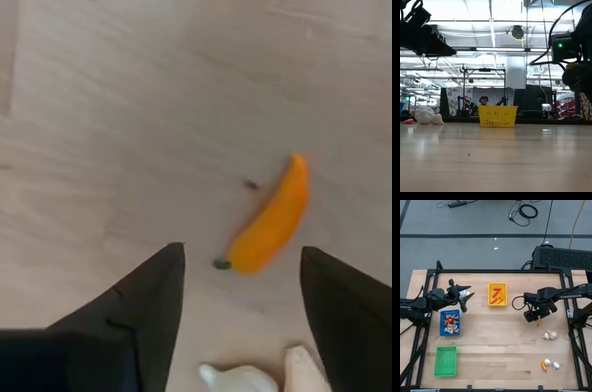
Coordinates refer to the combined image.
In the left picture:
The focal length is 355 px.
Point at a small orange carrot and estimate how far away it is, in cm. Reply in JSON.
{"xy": [271, 227], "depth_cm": 13.0}
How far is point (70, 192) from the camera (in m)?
0.14
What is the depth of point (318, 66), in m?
0.11
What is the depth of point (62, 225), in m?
0.15
